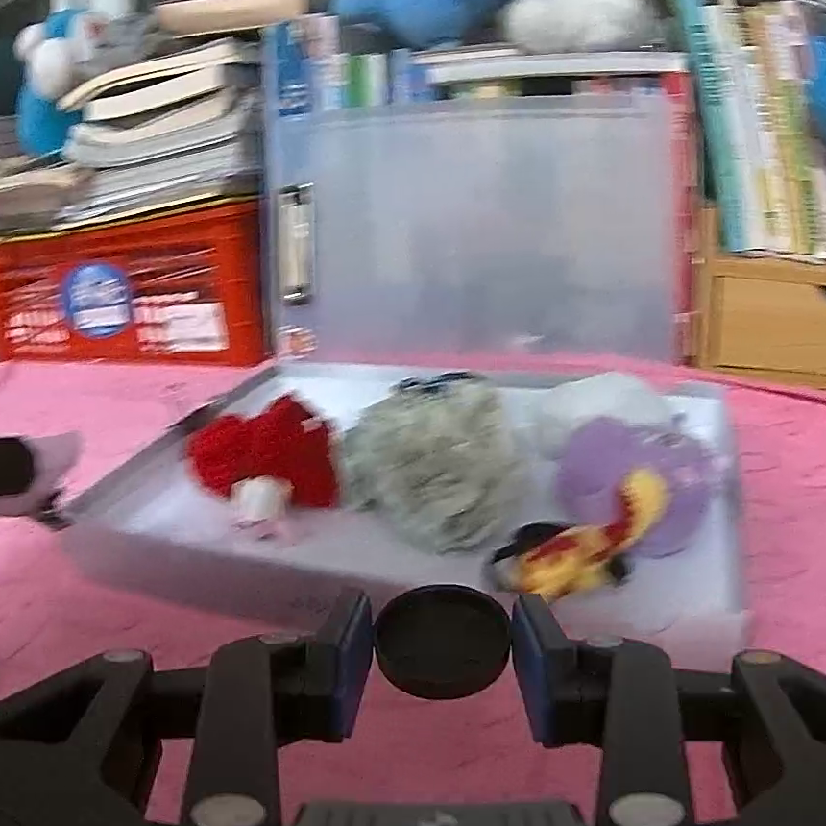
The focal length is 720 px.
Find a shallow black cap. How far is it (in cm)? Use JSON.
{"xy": [440, 641], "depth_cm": 13.3}
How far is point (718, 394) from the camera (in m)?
0.401
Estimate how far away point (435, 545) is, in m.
0.311
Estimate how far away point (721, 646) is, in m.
0.217
